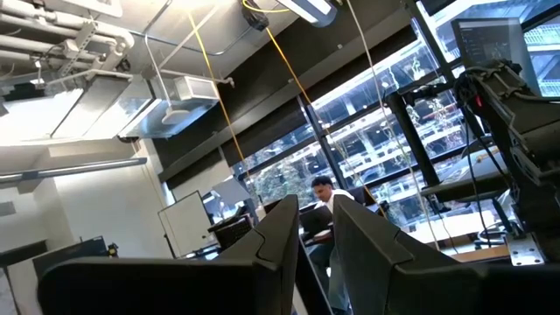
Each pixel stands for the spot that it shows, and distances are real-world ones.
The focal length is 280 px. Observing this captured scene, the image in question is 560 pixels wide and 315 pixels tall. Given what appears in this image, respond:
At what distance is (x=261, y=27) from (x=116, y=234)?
3.22m

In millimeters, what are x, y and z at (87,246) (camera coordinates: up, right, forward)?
(-758, -1720, 2477)

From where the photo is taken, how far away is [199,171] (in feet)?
13.94

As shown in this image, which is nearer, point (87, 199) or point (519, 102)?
point (519, 102)

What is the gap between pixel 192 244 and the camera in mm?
3536

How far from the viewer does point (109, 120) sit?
2932 millimetres

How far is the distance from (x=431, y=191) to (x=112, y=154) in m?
4.14

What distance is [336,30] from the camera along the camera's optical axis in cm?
284.0

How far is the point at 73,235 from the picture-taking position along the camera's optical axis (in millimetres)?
3364

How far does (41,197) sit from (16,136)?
1245 millimetres

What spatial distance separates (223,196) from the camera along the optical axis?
358.8cm

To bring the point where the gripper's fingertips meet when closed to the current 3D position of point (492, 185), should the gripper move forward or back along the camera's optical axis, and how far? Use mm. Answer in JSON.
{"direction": "forward", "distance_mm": 786}

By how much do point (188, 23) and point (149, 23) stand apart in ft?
1.05

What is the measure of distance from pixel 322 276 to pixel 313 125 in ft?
5.50

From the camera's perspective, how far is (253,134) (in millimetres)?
3762

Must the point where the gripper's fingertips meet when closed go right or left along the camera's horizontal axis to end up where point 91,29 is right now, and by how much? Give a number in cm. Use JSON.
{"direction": "left", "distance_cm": 126.7}

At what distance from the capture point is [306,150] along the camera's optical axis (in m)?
3.49

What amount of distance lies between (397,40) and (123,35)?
8.280 feet

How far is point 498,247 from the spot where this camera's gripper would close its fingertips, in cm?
83.7

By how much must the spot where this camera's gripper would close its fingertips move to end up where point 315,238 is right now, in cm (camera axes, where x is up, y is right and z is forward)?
(-60.0, 25.1, 214.1)

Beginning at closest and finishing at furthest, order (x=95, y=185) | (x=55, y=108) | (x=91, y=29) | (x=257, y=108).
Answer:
1. (x=91, y=29)
2. (x=55, y=108)
3. (x=257, y=108)
4. (x=95, y=185)

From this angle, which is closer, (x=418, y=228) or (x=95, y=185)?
(x=418, y=228)

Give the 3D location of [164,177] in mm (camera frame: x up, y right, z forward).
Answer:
(-263, -1862, 4438)

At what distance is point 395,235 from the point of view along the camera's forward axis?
72 mm

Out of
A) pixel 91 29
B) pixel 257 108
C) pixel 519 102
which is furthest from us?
pixel 257 108

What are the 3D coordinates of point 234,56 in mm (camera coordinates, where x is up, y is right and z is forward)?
(1162, -542, 3157)

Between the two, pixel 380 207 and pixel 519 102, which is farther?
pixel 380 207
